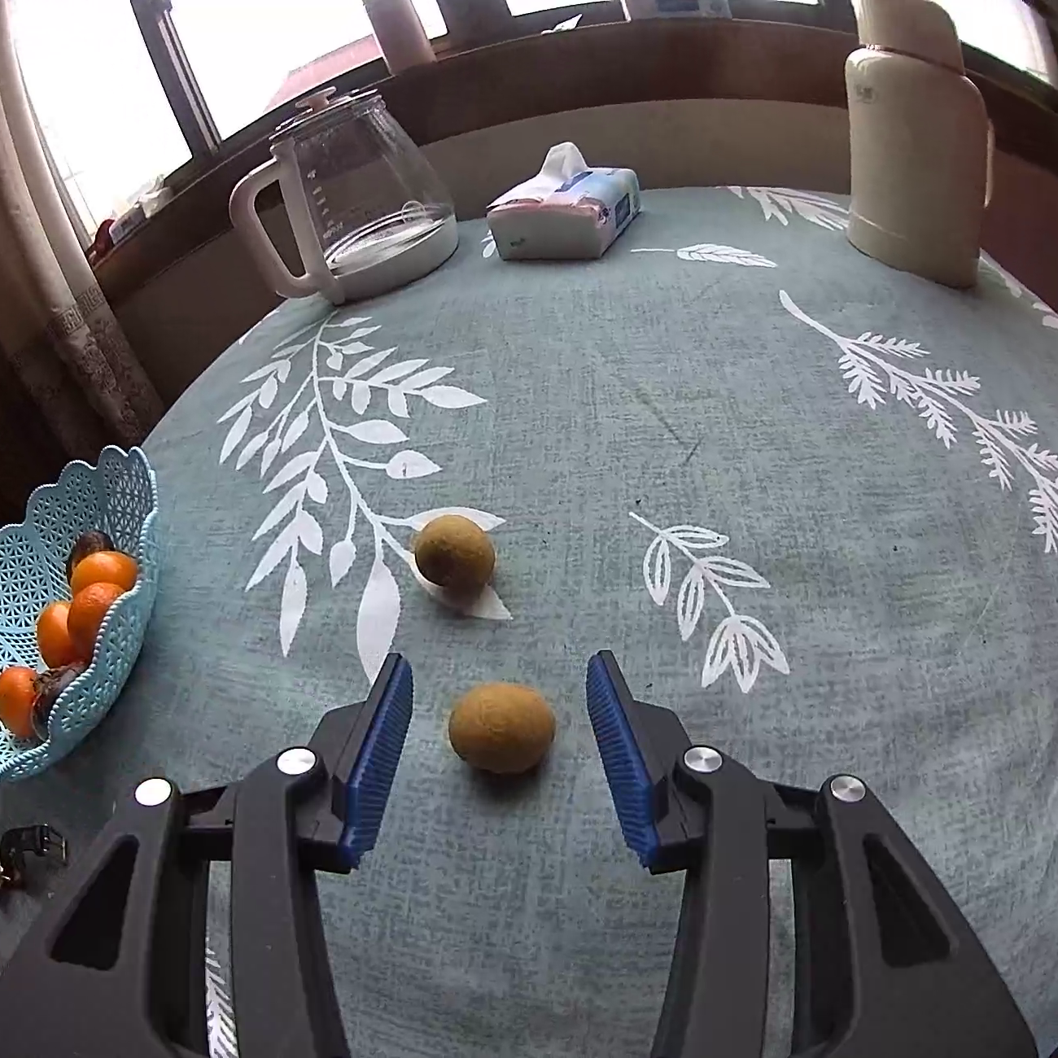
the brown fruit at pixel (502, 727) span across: 2.8 cm
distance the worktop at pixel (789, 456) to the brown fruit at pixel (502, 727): 14.9 cm
